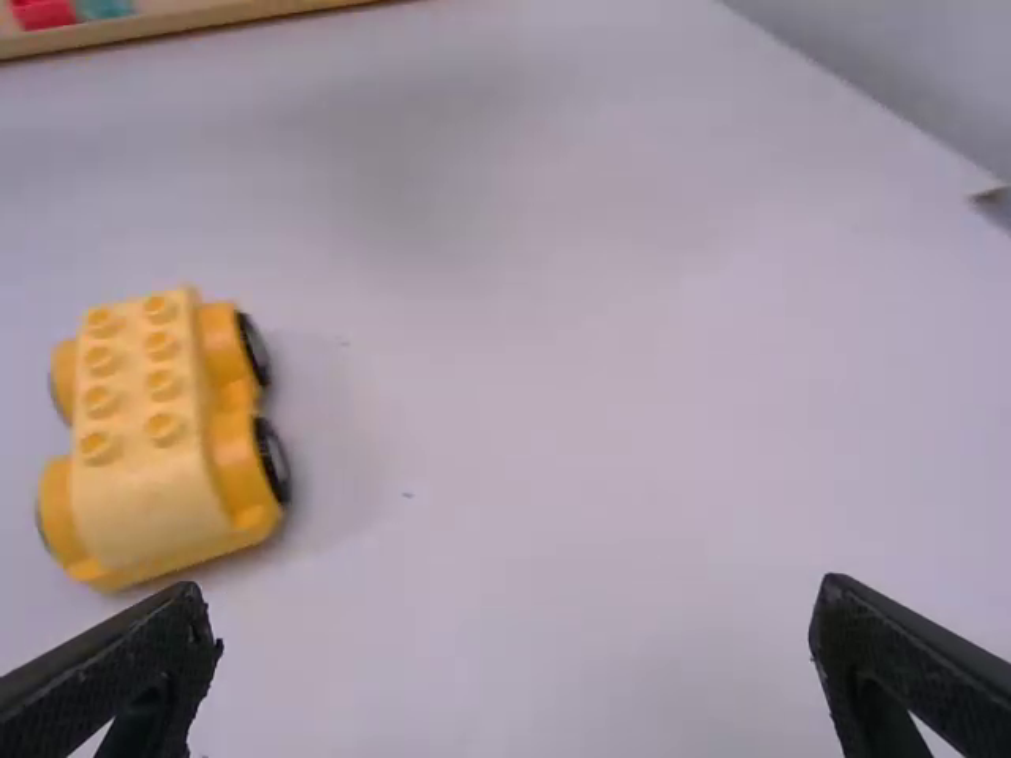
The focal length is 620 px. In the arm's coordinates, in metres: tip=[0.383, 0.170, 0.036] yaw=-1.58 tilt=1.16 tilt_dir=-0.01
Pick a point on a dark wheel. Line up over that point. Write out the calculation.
Dark wheel: at (255, 346)
Going straight down, the gripper lands at: (511, 726)
Offset right in the image: about -0.085 m
Offset up in the image: about 0.108 m
Image right, in the arm's axes = (cos(yaw), sin(yaw)) = (cos(-1.58), sin(-1.58)) = (-0.009, -1.000)
Image up, in the arm's axes = (-sin(yaw), cos(yaw)) = (1.000, -0.009)
Move = offset right * image right + offset up * image up = -0.085 * (-0.009, -1.000) + 0.108 * (1.000, -0.009) = (0.109, 0.084) m
Goal = tip + move = (0.383, 0.170) + (0.109, 0.084) = (0.492, 0.254) m
Length of the move = sqrt(0.109^2 + 0.084^2) = 0.138 m
Lined up before moving (within 0.02 m)? 0.138 >= 0.02, so no
